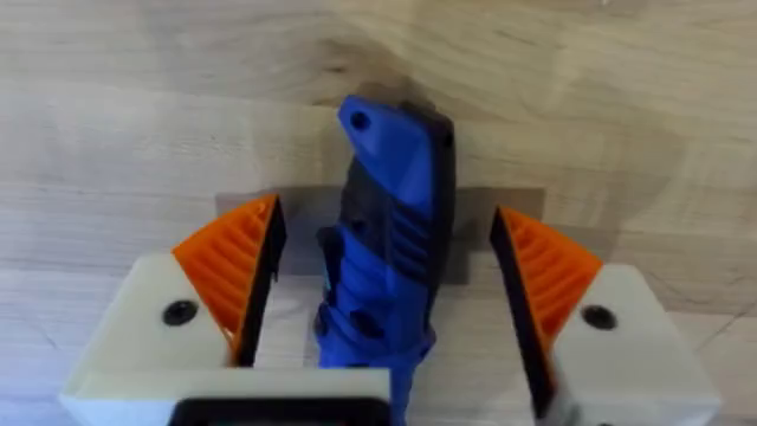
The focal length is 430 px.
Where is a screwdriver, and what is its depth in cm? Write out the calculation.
Location: (388, 256)
Edge pixels: (323, 252), (443, 270)
Size in the image = sqrt((443 - 323)^2 + (270 - 252)^2) = 121 px
True size: about 5.1 cm
Depth = focal length * true size / size in the image = 430 * 5.1 / 121 = 18.1 cm
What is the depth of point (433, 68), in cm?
18.5
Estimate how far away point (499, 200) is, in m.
0.208
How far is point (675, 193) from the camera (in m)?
0.210
